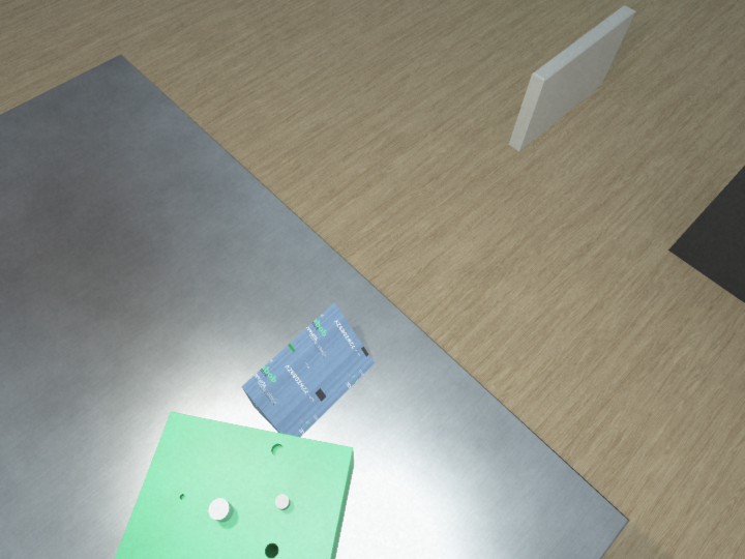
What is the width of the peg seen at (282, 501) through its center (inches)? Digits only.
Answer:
0.4
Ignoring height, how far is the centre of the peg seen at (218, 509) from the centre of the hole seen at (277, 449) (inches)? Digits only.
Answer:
2.2
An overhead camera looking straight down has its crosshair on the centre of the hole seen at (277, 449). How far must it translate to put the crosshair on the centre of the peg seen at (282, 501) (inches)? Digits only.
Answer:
1.5
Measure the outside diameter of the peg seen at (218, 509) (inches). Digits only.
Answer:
0.6
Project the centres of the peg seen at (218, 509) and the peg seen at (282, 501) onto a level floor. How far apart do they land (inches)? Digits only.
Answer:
1.7
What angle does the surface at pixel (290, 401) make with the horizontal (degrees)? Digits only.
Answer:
49
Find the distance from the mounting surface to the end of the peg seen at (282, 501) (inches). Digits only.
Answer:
0.4
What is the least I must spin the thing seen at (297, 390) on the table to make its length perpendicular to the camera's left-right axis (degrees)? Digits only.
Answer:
42
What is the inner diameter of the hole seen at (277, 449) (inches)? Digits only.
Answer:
0.4
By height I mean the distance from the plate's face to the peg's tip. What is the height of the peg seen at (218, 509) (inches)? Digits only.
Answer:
0.6
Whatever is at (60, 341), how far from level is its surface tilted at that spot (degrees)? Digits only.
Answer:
0
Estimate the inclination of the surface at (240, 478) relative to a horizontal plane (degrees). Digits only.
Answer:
0
